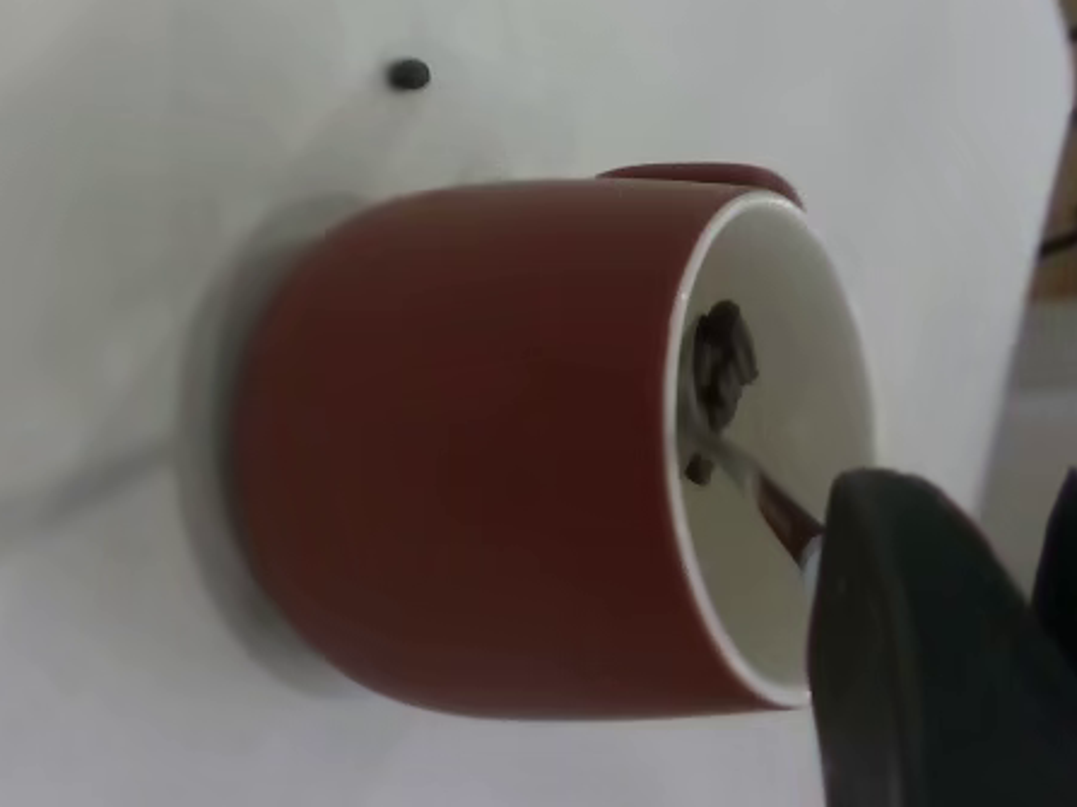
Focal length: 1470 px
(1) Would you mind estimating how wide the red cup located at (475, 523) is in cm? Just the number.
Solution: 11.0
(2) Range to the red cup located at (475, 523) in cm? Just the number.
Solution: 21.4
